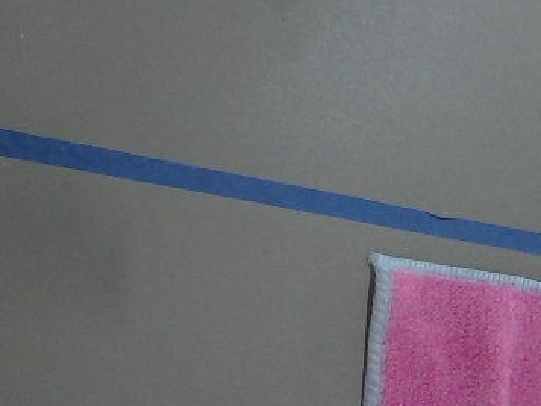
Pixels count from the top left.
Point (423, 394) is how far from the camera?
Close to 29.4 cm.

I need the actual distance from point (150, 18) to point (423, 394), not the on-screen one.
Roughly 18.9 cm.

i need the depth for point (167, 385)
Maybe 25.9 cm.

Which one is deeper in the image, point (435, 267) or point (79, 191)?
Point (435, 267) is further away.

What depth would a depth sensor at the camera report for point (150, 18)?
I'd say 28.1 cm.

Let me know the depth of point (262, 391).
Close to 27.1 cm.

Estimate the camera's range to point (73, 161).
Roughly 26.1 cm.

